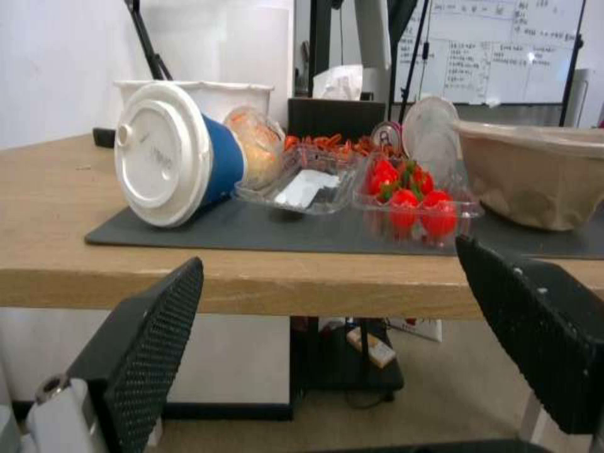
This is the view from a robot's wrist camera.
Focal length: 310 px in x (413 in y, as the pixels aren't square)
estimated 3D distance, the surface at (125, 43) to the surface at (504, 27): 271 cm.
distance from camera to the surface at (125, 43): 72 cm.
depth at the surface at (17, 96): 74 cm.
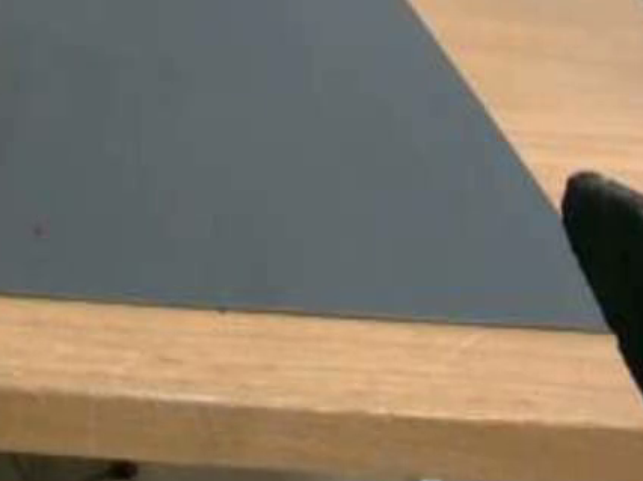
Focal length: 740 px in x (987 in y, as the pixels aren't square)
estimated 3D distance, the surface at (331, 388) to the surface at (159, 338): 6 cm.
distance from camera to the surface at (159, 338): 23 cm.
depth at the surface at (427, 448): 23 cm.
